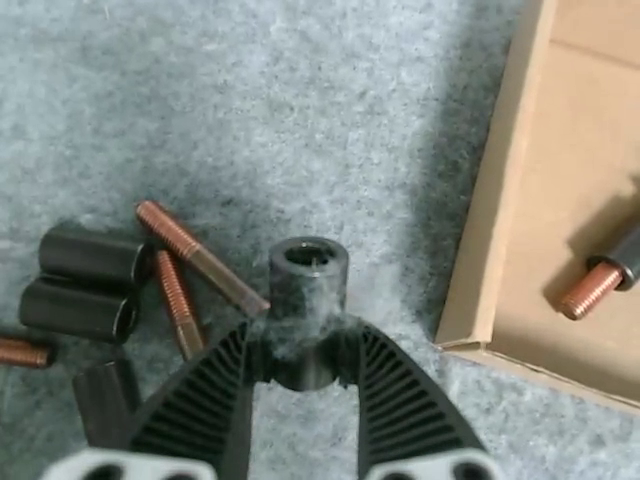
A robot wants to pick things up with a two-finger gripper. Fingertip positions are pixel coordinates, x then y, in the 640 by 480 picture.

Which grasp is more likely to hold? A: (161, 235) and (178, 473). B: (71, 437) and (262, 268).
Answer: B

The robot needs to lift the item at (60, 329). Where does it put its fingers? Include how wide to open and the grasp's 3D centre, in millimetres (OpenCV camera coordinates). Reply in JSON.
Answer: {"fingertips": [[32, 257], [258, 350]], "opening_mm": 88, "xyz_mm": [-67, 23, 162]}

